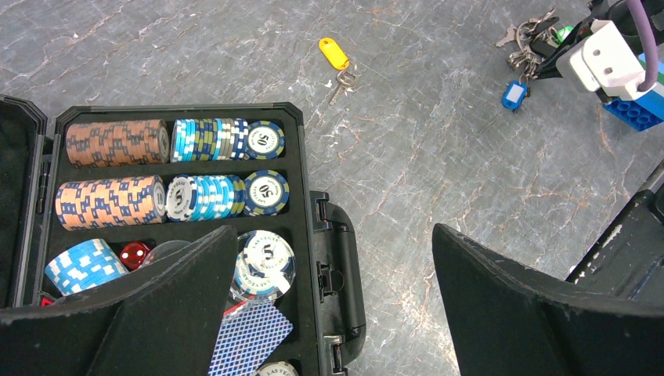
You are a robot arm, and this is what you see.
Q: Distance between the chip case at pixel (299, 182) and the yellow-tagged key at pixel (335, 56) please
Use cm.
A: Approx. 19.1 cm.
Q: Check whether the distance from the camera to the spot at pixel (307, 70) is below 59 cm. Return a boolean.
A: True
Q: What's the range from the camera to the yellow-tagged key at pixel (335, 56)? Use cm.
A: Approx. 40.9 cm.
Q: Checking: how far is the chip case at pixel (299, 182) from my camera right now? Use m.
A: Approx. 0.300 m.
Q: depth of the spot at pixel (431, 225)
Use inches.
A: Approx. 14.7 in.
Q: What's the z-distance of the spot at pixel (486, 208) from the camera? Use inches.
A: Approx. 15.4 in.
